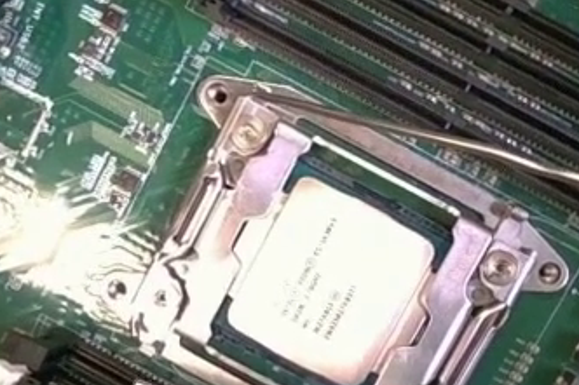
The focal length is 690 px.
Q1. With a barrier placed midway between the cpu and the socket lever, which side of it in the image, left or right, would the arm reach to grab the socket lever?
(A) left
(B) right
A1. B

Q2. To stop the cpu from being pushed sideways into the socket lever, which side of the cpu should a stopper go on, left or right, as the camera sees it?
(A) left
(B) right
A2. B

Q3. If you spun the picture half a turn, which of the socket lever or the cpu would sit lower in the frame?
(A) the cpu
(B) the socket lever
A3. B

